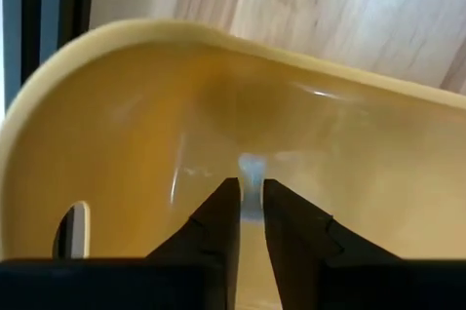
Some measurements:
Prompt: To center the gripper on the yellow bin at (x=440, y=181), go left or right?
[A] right
[B] left
Response: [A]

